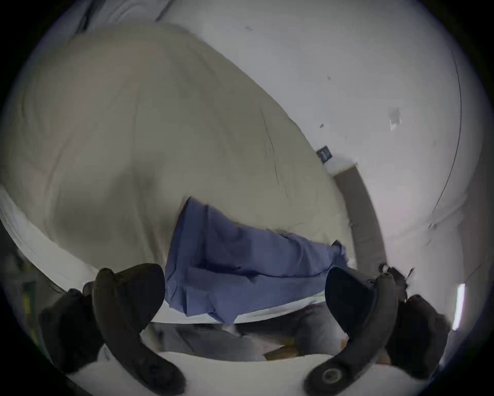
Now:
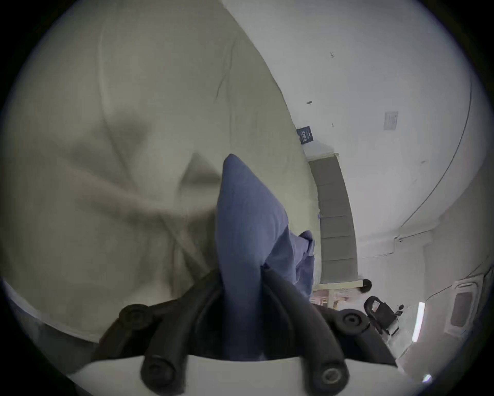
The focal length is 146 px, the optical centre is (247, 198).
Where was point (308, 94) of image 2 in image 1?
[318, 118]
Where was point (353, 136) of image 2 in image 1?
[366, 143]
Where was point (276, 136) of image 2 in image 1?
[305, 176]
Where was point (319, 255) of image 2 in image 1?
[354, 258]
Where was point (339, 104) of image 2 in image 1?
[347, 119]
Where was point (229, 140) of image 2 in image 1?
[288, 200]
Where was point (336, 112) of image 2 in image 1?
[346, 127]
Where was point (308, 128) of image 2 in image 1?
[325, 147]
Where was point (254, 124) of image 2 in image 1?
[294, 180]
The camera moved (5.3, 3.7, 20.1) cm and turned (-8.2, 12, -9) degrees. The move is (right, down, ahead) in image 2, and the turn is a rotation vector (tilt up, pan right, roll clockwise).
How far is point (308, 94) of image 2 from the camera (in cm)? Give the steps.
Match in image 1: (318, 118)
Lens distortion: too large to triangulate
Depth by eye ≈ 85.4 cm
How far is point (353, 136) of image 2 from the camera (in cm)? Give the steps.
Match in image 1: (366, 143)
Lens distortion: too large to triangulate
Depth by eye ≈ 107.3 cm
